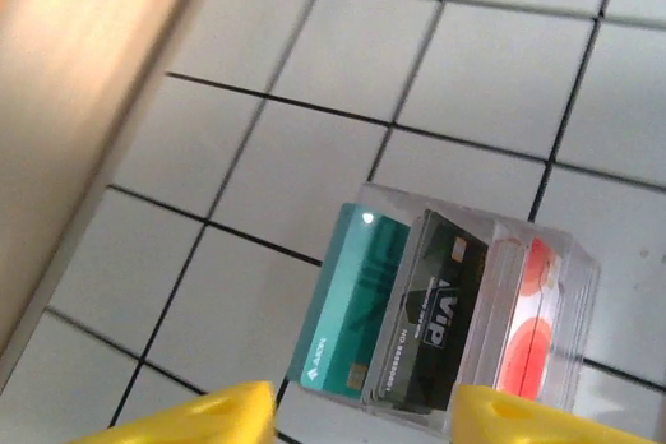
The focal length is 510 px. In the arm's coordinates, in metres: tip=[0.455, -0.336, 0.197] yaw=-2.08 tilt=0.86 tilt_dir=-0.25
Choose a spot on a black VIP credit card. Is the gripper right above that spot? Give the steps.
Black VIP credit card: pixel (429, 337)
Where the gripper would land: (463, 411)
Error right in the image ≈ -0.009 m
Error up in the image ≈ 0.032 m
Image right, in the arm's axes = (cos(yaw), sin(yaw)) = (cos(-2.08), sin(-2.08)) = (-0.487, -0.873)
Image up, in the arm's axes = (-sin(yaw), cos(yaw)) = (0.873, -0.487)
Move = error right × image right + error up × image up = -0.009 × (-0.487, -0.873) + 0.032 × (0.873, -0.487) = (0.032, -0.008) m
Goal = tip + move = (0.455, -0.336) + (0.032, -0.008) = (0.487, -0.344) m
Length of the move = √(0.032² + (-0.008)²) = 0.033 m
Lined up (within 0.02 m)? 0.033 ≥ 0.02, so no
